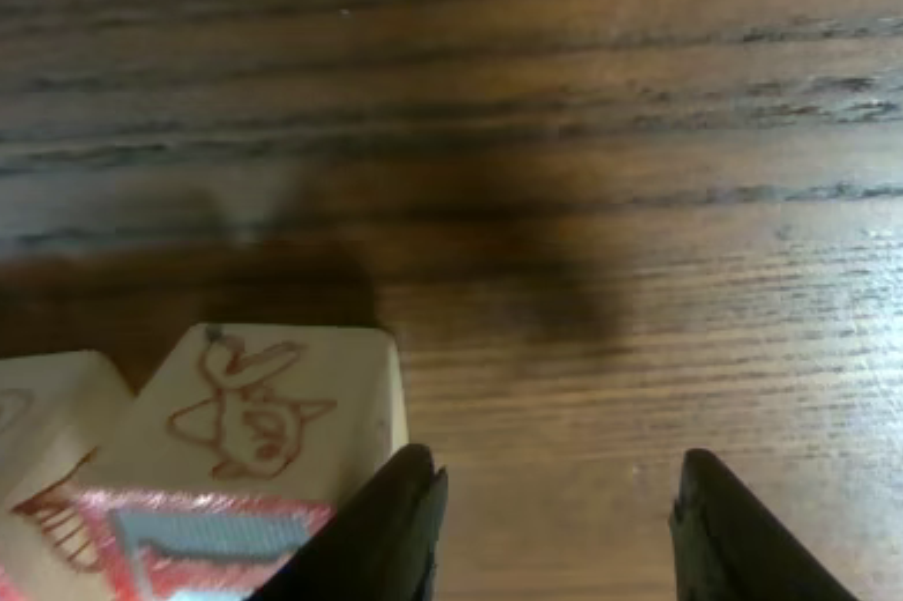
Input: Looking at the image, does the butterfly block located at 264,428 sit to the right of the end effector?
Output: No
